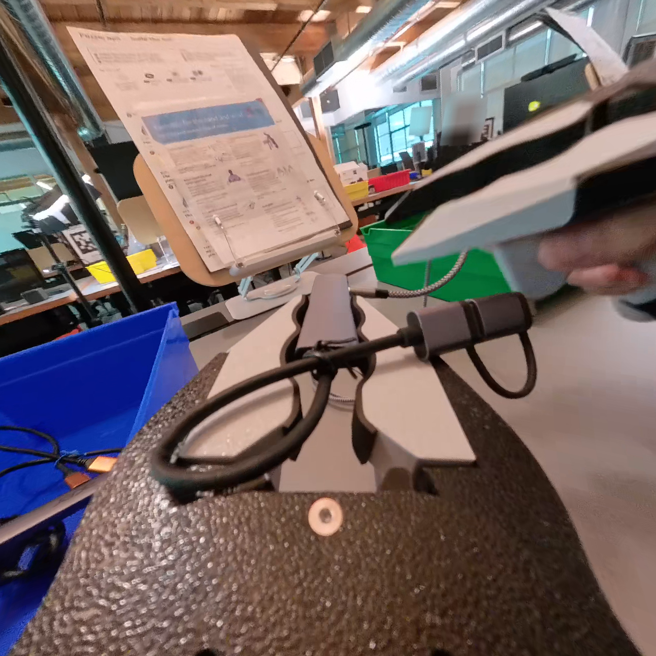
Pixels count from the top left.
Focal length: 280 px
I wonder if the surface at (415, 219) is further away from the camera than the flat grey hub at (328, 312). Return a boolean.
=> true
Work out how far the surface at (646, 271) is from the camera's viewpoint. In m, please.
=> 0.127 meters
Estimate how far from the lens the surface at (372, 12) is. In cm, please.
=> 369.7 centimeters
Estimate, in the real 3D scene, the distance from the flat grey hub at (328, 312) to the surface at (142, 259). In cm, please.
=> 192.9 centimeters
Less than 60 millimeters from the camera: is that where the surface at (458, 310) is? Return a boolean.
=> false
